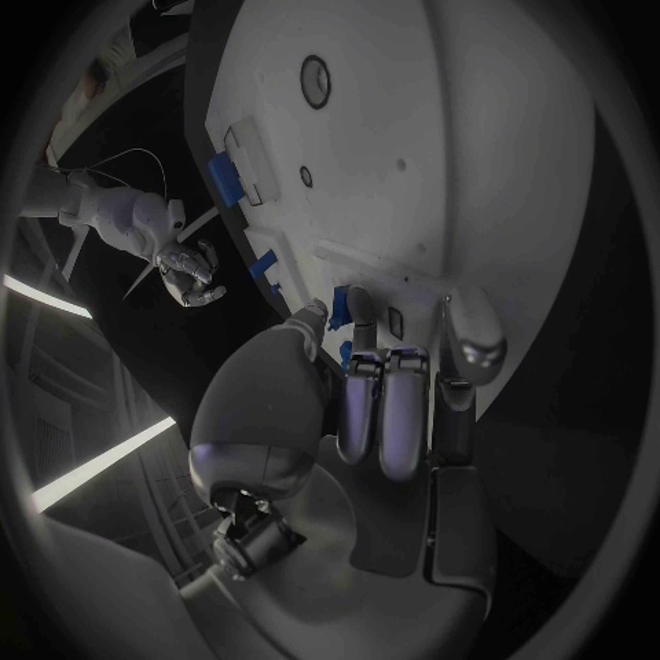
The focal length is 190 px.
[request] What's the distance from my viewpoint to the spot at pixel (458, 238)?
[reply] 7 centimetres
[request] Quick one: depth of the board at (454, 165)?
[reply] 5 centimetres
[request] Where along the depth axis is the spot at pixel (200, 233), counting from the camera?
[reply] 92 centimetres
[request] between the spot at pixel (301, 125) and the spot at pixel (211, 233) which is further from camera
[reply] the spot at pixel (211, 233)
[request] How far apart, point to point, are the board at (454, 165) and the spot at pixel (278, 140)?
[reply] 13 centimetres
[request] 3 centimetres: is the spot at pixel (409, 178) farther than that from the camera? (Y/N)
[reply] Y
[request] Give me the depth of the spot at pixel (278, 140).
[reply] 11 centimetres
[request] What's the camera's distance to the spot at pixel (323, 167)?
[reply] 9 centimetres
